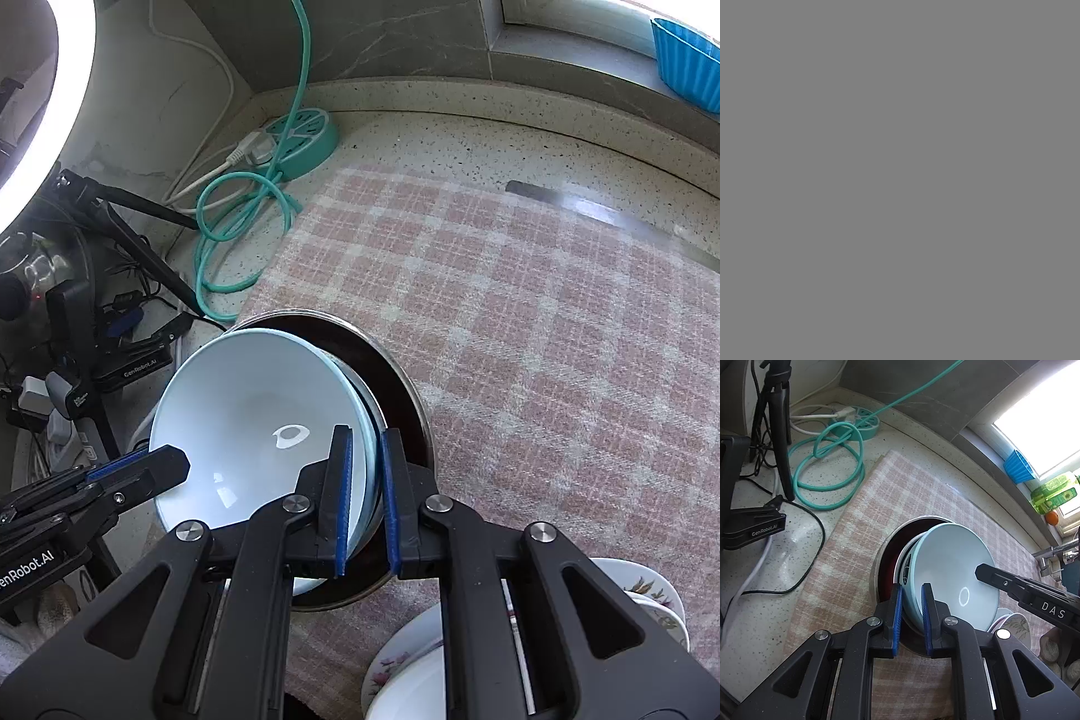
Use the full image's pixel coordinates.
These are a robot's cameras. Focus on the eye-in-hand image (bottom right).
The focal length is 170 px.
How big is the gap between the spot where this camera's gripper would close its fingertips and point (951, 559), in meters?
0.063

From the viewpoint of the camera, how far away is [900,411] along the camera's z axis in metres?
0.347

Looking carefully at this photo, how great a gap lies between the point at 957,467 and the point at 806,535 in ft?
1.369

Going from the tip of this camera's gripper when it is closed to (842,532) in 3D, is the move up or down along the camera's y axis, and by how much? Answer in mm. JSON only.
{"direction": "up", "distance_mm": 48}

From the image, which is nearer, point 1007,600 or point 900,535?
point 900,535

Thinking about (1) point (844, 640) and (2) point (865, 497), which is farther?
(2) point (865, 497)

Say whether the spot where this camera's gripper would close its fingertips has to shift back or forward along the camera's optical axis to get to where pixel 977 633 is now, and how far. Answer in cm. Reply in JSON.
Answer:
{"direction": "back", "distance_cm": 5.9}

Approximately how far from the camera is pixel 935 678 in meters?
0.181

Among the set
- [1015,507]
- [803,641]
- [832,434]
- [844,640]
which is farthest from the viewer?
[1015,507]

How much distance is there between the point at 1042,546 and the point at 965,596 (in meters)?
0.685

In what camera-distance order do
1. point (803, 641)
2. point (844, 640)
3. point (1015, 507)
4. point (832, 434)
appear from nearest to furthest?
1. point (844, 640)
2. point (803, 641)
3. point (832, 434)
4. point (1015, 507)

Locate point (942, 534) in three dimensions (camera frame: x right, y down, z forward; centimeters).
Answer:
(3.8, -0.5, 15.1)

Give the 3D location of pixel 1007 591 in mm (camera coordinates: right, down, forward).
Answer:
(100, 48, 131)

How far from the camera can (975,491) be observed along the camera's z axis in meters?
0.438

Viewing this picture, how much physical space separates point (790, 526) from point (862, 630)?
7.78 inches

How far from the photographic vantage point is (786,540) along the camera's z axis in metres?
0.194

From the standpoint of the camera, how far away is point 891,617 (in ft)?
0.270

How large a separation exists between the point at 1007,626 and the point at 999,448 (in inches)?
20.63

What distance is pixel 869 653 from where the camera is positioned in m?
0.061

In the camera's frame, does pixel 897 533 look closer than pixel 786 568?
Yes

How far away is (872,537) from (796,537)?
108 millimetres

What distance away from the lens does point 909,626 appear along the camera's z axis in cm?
12.3

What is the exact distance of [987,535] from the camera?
0.333 meters

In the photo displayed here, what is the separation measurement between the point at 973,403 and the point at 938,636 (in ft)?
1.452

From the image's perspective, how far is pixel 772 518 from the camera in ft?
0.476

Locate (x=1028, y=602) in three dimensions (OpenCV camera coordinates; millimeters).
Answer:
(98, 48, 97)

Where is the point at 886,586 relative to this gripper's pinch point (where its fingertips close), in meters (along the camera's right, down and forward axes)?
(-0.021, -0.001, 0.006)
